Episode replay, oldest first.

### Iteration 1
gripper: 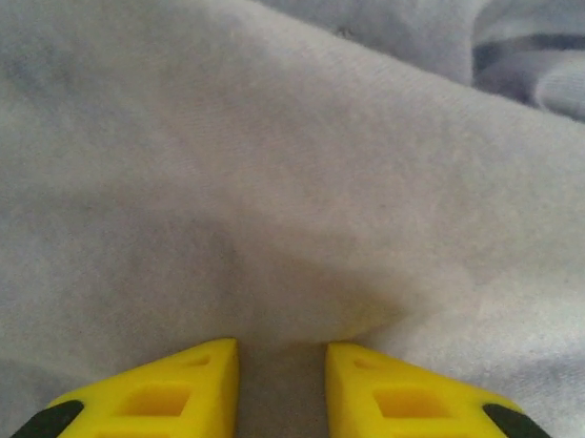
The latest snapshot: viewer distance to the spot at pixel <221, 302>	9.6 cm
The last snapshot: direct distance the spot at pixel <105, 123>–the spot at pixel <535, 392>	11.1 cm

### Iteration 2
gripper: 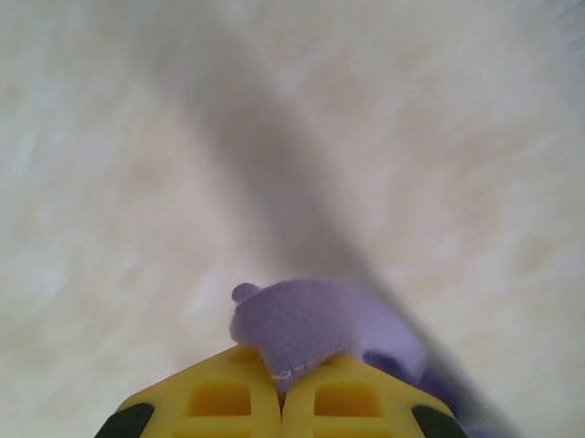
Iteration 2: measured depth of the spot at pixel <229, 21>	31.3 cm

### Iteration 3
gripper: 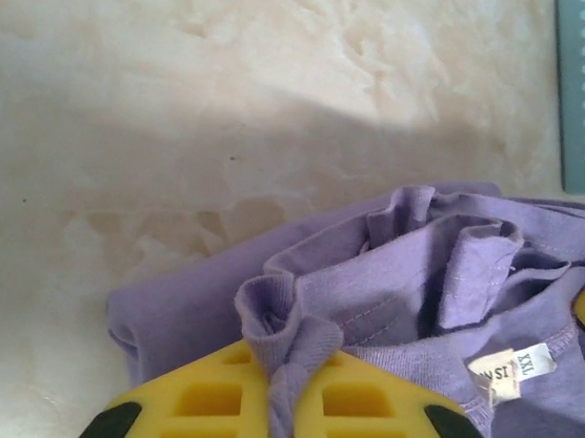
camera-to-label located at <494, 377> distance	13.8 cm
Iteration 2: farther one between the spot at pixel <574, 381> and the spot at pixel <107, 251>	the spot at pixel <574, 381>
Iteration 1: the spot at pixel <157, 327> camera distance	9.5 cm
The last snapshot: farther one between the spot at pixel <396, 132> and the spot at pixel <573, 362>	the spot at pixel <396, 132>
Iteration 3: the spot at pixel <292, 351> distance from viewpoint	7.7 cm
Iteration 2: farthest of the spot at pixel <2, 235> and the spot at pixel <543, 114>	the spot at pixel <543, 114>
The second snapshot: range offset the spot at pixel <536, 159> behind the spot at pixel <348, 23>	10.7 cm
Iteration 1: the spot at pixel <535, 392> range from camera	9.2 cm
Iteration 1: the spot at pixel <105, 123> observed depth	8.9 cm
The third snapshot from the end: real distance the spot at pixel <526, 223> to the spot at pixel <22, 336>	11.1 cm
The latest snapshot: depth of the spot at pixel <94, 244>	12.6 cm
